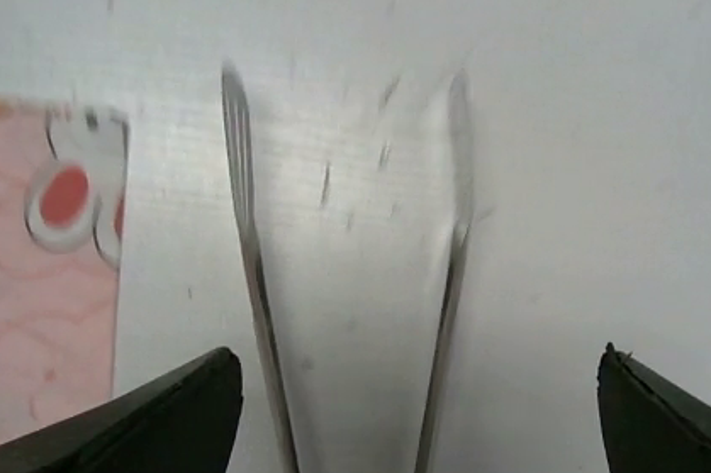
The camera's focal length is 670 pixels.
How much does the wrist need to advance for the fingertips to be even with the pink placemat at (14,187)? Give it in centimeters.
Roughly 9.7 centimeters
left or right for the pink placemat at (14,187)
Left
